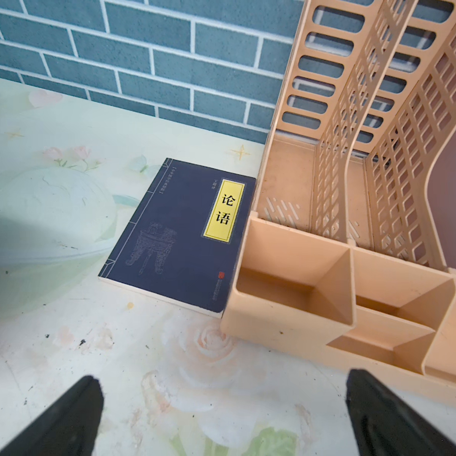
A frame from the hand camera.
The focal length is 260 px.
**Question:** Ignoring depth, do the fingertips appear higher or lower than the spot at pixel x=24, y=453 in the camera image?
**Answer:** higher

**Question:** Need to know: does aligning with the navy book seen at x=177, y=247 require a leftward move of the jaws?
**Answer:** yes

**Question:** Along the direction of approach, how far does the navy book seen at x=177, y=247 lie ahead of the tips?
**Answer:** 0.190m

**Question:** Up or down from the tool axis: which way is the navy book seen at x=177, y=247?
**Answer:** down

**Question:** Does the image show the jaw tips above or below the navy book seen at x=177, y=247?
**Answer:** below

